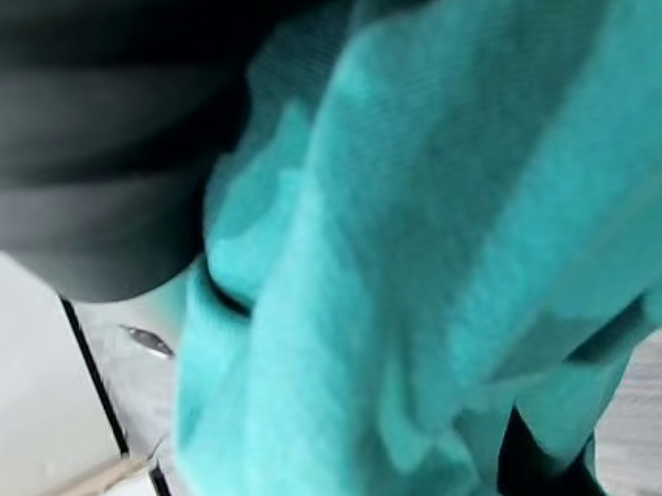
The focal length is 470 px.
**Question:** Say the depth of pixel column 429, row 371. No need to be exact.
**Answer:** Pixel column 429, row 371 sits about 7 cm away.

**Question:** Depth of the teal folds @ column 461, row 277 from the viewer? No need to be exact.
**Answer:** It's about 6 cm away.

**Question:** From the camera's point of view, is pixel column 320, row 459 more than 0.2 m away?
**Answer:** Nope

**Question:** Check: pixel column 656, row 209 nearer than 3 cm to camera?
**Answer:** Nope

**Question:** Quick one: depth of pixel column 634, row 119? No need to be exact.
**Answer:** Close to 6 cm.

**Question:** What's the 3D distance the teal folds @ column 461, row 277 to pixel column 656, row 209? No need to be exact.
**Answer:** I'd say 3 cm.

